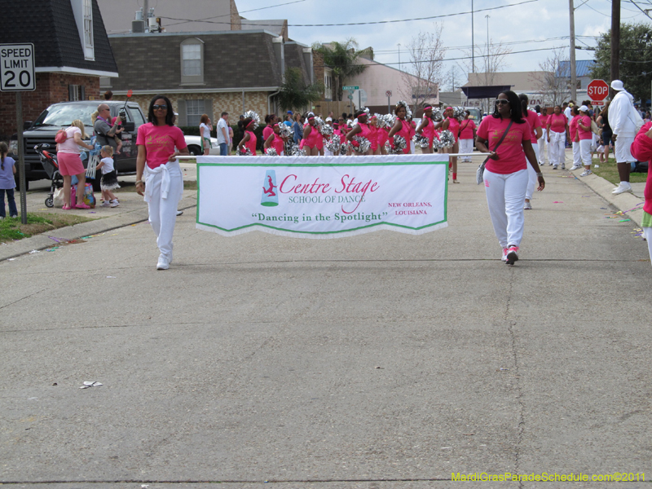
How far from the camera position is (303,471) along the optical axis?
3.78 m

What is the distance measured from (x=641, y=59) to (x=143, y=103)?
36759 millimetres

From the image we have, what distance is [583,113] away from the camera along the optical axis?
2198cm

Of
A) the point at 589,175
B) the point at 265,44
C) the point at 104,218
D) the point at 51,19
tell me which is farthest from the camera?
the point at 265,44

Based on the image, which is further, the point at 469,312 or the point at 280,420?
the point at 469,312

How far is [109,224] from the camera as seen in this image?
13.8 meters

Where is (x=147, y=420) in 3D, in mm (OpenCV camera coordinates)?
(-1055, 1040, 4480)

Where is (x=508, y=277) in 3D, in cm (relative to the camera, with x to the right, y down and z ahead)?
(199, 36, 827)

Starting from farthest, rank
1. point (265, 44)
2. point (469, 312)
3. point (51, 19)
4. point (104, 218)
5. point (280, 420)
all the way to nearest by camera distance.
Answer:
1. point (265, 44)
2. point (51, 19)
3. point (104, 218)
4. point (469, 312)
5. point (280, 420)

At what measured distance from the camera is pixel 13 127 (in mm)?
25891

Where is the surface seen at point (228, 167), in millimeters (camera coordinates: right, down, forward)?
(-1197, -946, 9336)

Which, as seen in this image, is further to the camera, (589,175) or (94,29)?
(94,29)

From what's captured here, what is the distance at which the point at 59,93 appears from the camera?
85.5 feet

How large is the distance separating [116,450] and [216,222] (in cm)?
551

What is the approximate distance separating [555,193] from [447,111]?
576 centimetres

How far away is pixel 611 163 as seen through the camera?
25.5m

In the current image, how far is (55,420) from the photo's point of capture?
4.52m

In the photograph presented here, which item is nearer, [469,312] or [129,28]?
[469,312]

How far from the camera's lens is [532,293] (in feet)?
24.6

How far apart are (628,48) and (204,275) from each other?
55.6 m

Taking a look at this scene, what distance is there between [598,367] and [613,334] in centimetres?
89

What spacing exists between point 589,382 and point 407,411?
1.29m

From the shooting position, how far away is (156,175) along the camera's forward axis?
9195 millimetres
